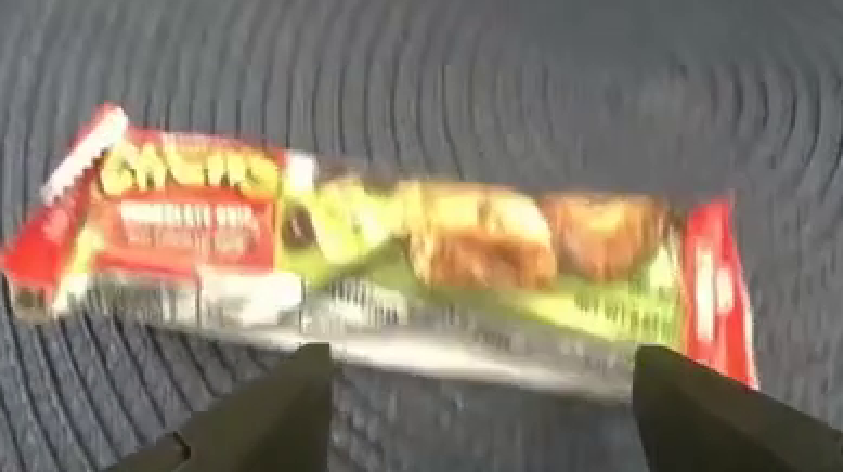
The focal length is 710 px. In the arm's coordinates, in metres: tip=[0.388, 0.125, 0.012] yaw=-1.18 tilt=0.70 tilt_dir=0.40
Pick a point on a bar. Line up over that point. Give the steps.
Bar: at (375, 247)
Spot straight below the gripper: (476, 393)
Error right in the image ≈ -0.017 m
Error up in the image ≈ 0.023 m
Image right, in the arm's axes = (cos(yaw), sin(yaw)) = (cos(-1.18), sin(-1.18)) = (0.381, -0.925)
Image up, in the arm's axes = (-sin(yaw), cos(yaw)) = (0.925, 0.381)
Move = error right * image right + error up * image up = -0.017 * (0.381, -0.925) + 0.023 * (0.925, 0.381) = (0.015, 0.024) m
New position = tip + move = (0.388, 0.125) + (0.015, 0.024) = (0.403, 0.149) m
Distance to move = sqrt(0.015^2 + 0.024^2) = 0.028 m
Lined up before moving (within 0.02 m)? 0.028 >= 0.02, so no
